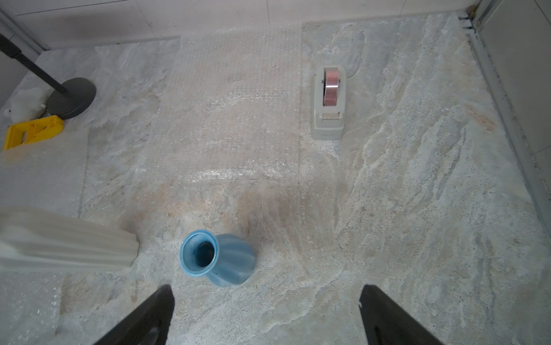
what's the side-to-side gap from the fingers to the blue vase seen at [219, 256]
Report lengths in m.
0.049 metres left, roughly.

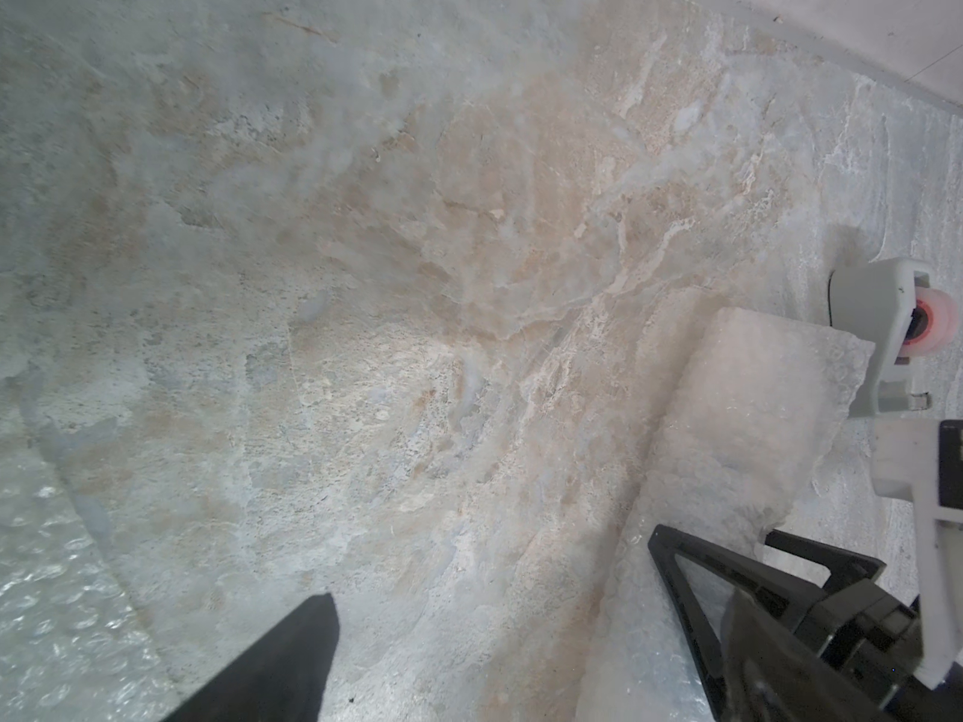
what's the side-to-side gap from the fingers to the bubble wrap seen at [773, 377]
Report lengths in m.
0.136 metres right, roughly.

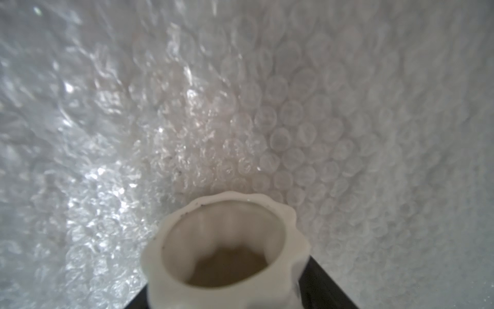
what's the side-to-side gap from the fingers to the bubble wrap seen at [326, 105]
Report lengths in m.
0.039 metres right, roughly.

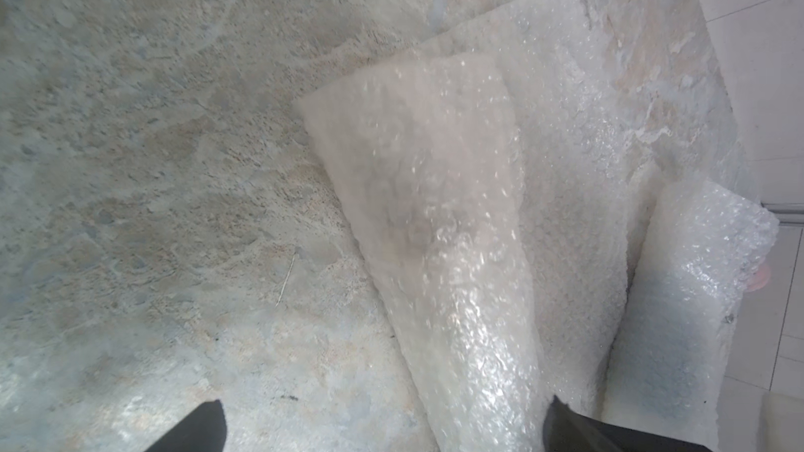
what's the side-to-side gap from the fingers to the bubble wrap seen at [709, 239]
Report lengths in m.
0.293 metres right, roughly.

